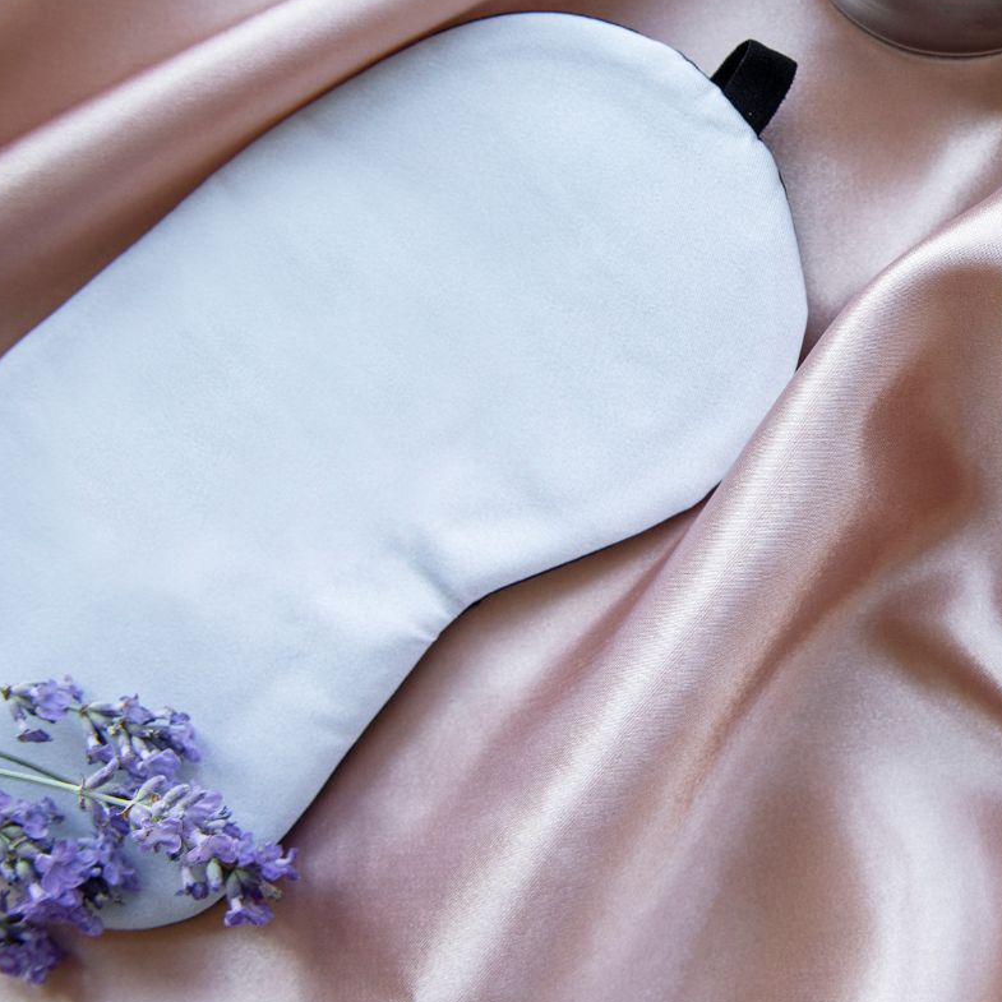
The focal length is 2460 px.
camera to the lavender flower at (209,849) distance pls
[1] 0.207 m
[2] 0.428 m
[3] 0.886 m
[2]
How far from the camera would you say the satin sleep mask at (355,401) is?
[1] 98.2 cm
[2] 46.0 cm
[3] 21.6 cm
[2]
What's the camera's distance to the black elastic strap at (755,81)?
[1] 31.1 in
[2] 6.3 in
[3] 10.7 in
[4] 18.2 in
[4]
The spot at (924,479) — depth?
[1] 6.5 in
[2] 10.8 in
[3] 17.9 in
[3]
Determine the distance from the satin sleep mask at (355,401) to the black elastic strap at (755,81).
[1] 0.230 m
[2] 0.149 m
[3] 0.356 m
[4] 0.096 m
[4]
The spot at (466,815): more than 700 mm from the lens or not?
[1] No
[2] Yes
[1]
